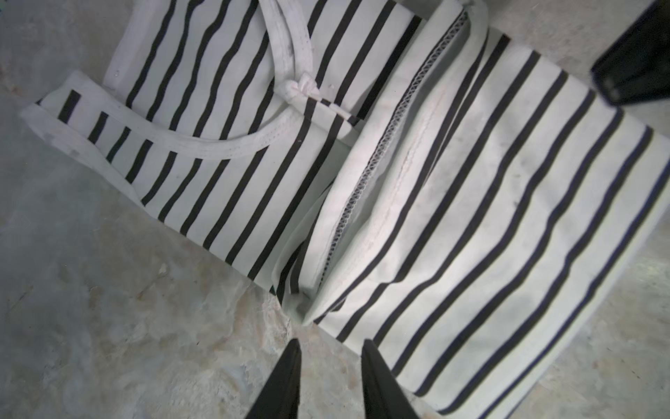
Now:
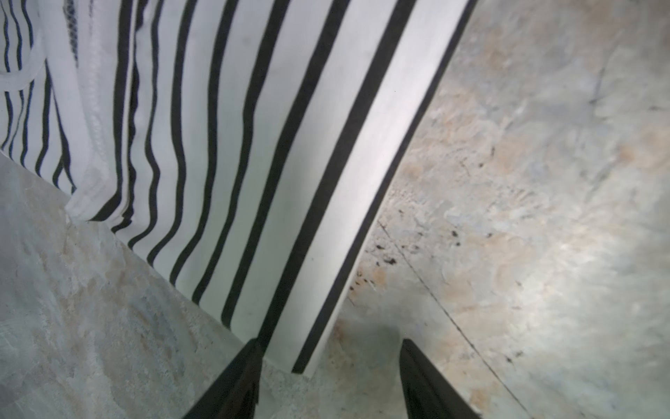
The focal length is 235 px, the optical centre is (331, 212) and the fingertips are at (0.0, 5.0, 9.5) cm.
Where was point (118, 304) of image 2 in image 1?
[202, 365]
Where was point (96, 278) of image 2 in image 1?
[180, 334]
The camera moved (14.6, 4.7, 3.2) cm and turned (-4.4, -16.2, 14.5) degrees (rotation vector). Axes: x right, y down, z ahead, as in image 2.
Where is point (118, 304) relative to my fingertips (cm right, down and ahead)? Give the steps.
In image 1: (202, 365)
Lens distortion: small
Corrected for the turn = (202, 365) rotated by (4.4, 16.2, -14.5) degrees = (315, 346)
Disparity in x = 315 - 118 = 197 px
Pixels from centre = 315 - 331 = -16 px
Depth = (focal length * move right - pixels from centre * move ahead) / disparity = (235 * 14.6 - (-16) * 3.2) / 197 = (3431 - (-51.2)) / 197 = 3482.2 / 197 = 17.7 cm
Right of the camera ~ -16.1 cm
Down from the camera ~ 6.5 cm
Offset = (right, down, depth) - fingertips = (-16.1, 6.5, 17.7) - (0.0, 5.0, 9.5) = (-16.1, 1.5, 8.2) cm
Would the fingertips close on that exact spot? no
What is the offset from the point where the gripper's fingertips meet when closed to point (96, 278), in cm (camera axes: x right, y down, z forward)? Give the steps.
In image 1: (180, 334)
Lens distortion: small
Corrected for the turn = (180, 334) rotated by (4.4, 16.2, -14.5) degrees = (291, 322)
Disparity in x = 291 - 96 = 195 px
Pixels from centre = 291 - 331 = -40 px
Depth = (focal length * move right - pixels from centre * move ahead) / disparity = (235 * 14.6 - (-40) * 3.2) / 195 = (3431 - (-128)) / 195 = 3559 / 195 = 18.3 cm
Right of the camera ~ -18.4 cm
Down from the camera ~ 4.8 cm
Offset = (right, down, depth) - fingertips = (-18.4, 4.8, 18.3) - (0.0, 5.0, 9.5) = (-18.4, -0.2, 8.8) cm
Would the fingertips close on that exact spot? no
